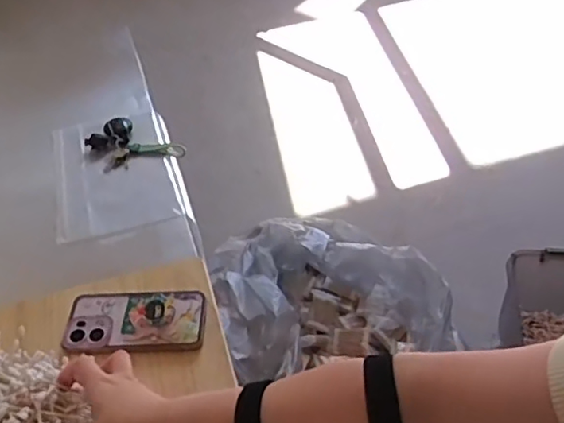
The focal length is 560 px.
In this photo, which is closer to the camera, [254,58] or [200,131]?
[200,131]

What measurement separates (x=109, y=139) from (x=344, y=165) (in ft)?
3.022

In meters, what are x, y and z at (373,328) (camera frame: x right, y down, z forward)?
(0.186, 0.239, 1.140)

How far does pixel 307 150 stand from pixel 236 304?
2.777 ft

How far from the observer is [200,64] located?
1.891 metres

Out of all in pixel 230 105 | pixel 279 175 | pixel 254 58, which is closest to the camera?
pixel 279 175

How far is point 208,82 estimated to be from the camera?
6.048 feet

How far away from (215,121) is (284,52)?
0.510m

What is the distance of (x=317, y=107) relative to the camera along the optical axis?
1.890 meters

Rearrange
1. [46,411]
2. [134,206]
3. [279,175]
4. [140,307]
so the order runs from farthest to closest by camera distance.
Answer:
[279,175] > [134,206] > [140,307] > [46,411]

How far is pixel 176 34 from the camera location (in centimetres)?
192.1

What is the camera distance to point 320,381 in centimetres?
38.5

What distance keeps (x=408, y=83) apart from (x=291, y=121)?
0.441 m

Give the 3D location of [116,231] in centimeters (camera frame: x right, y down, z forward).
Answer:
(-25.2, 3.1, 86.0)

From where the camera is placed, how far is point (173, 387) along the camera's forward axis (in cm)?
62.8

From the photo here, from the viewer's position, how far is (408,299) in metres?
1.157

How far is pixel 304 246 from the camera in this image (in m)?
1.144

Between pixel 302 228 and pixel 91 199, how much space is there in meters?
0.458

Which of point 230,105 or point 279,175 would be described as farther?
point 230,105

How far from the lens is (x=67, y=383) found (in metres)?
0.532

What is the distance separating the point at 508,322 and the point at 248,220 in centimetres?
65.9

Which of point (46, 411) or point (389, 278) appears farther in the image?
point (389, 278)

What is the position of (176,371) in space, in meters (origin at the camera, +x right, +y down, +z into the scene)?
(-0.119, 0.181, 0.635)
